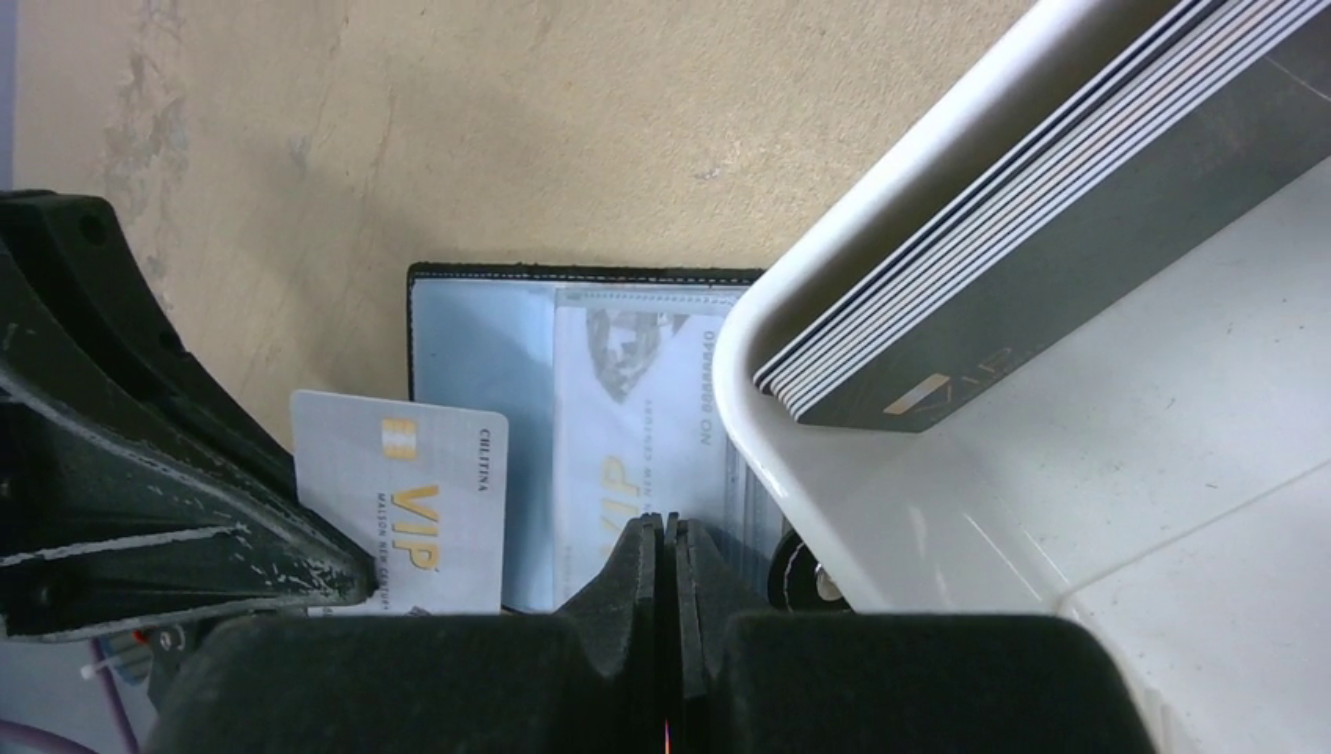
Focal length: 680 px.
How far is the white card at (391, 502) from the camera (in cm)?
18.3
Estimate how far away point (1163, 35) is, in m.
0.071
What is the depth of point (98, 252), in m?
0.169
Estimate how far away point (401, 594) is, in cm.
18.9
